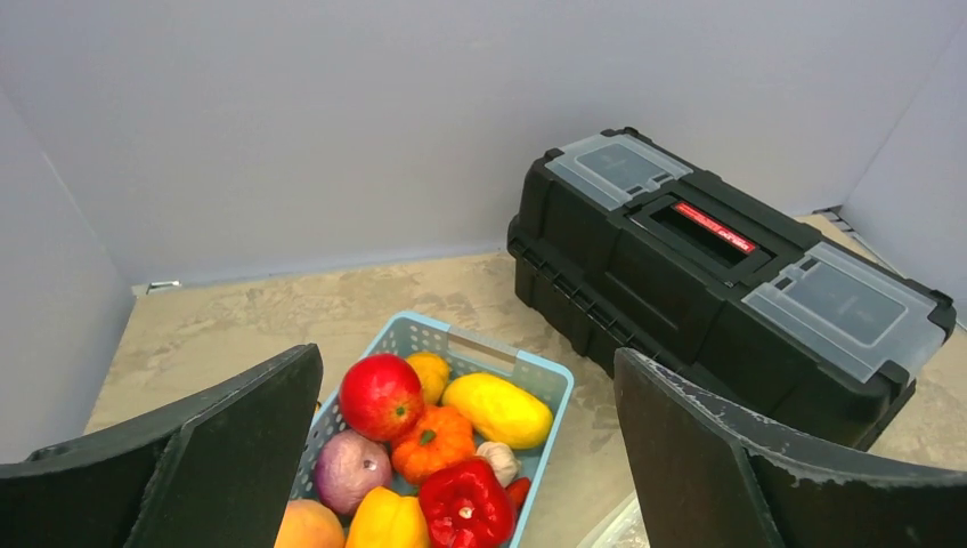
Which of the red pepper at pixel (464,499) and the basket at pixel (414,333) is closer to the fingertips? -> the red pepper
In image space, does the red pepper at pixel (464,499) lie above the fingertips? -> no
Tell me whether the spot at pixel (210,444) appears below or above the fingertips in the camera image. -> below
